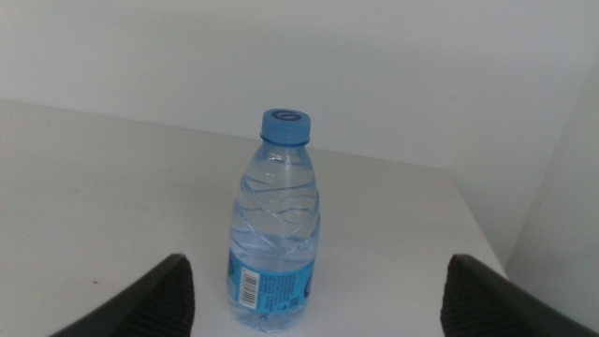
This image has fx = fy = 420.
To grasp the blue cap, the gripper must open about 0.030 metres.
